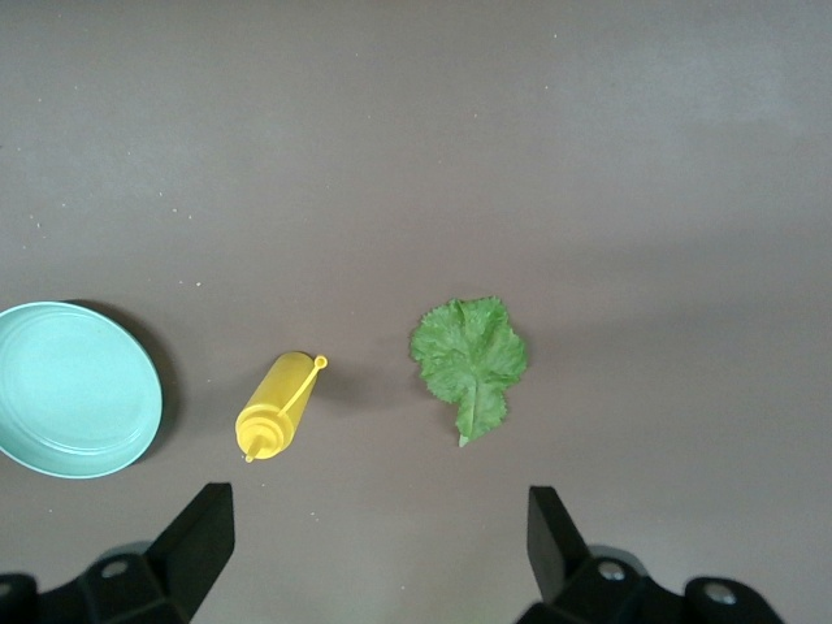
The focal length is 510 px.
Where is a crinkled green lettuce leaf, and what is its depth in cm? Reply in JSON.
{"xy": [469, 351], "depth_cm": 53.8}
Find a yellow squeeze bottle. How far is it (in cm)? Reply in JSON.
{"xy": [269, 416], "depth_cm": 40.4}
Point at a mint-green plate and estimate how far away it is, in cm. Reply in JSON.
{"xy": [79, 382], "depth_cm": 54.0}
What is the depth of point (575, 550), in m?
0.11
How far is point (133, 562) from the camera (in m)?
0.11
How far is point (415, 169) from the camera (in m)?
0.50
